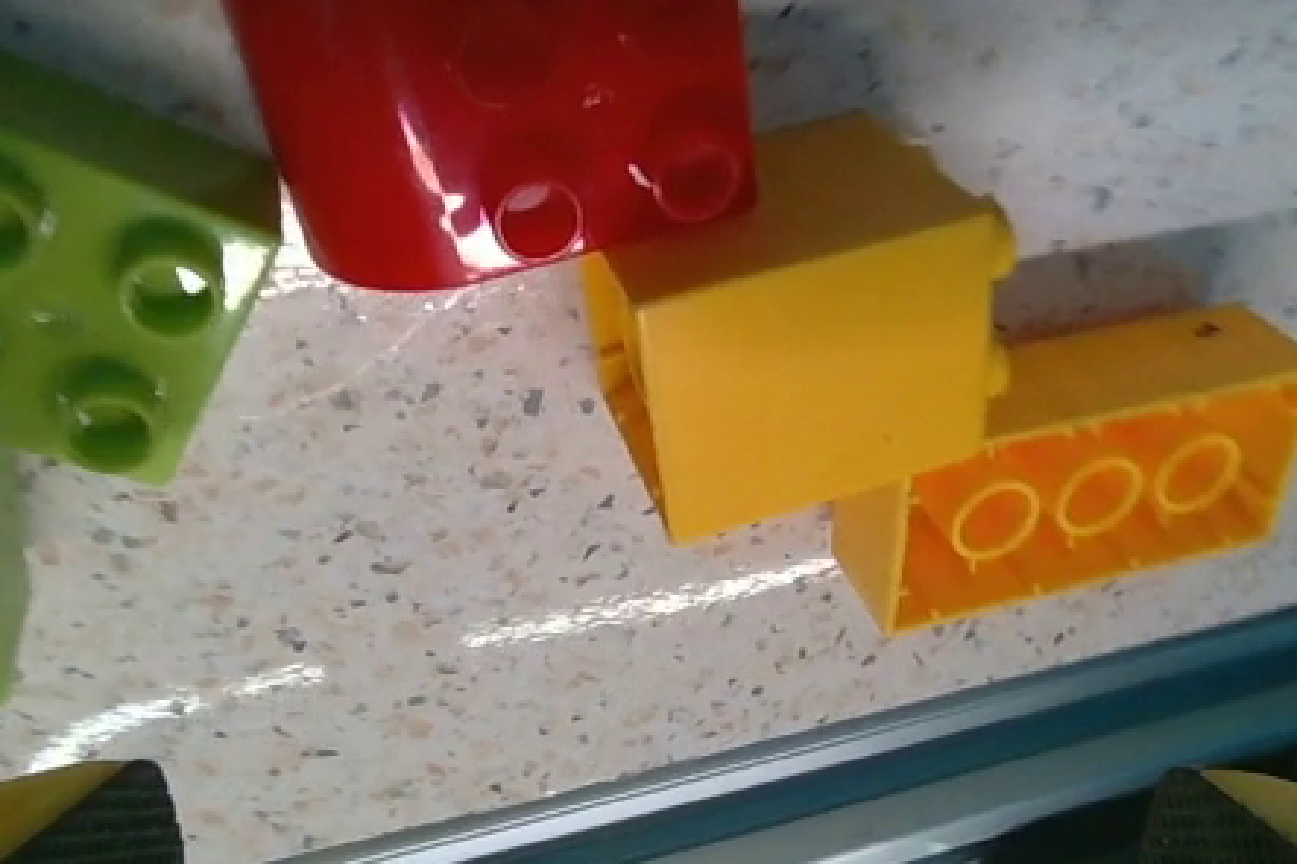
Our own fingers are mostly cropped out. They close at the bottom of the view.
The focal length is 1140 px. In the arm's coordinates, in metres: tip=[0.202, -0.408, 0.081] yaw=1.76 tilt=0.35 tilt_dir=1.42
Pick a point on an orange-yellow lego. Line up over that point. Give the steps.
Orange-yellow lego: pixel (1143, 449)
Spot straight below the gripper: (493, 397)
Gap right in the picture: about 0.084 m
Gap up in the picture: about -0.012 m
Picture right, in the arm's axes = (cos(yaw), sin(yaw)) = (cos(1.76), sin(1.76)) = (-0.188, 0.982)
Picture up, in the arm's axes = (-sin(yaw), cos(yaw)) = (-0.982, -0.188)
Move = gap right * picture right + gap up * picture up = 0.084 * (-0.188, 0.982) + (-0.012) * (-0.982, -0.188) = (-0.004, 0.085) m
Goal = tip + move = (0.202, -0.408) + (-0.004, 0.085) = (0.198, -0.323) m
Distance to move = sqrt((-0.004)^2 + 0.085^2) = 0.085 m
Lined up before the move (within 0.02 m)? 0.085 >= 0.02, so no
